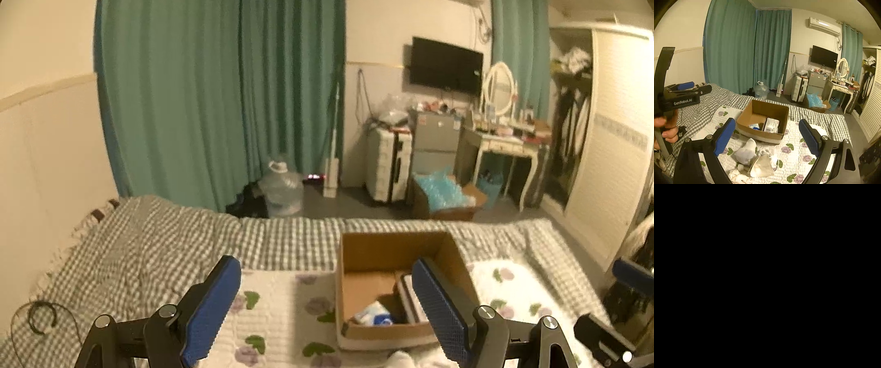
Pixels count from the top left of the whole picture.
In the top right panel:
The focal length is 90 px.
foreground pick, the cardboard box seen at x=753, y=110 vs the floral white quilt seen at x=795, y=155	the floral white quilt
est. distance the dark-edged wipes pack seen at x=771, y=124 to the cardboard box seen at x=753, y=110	18 centimetres
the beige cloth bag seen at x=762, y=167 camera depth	26 centimetres
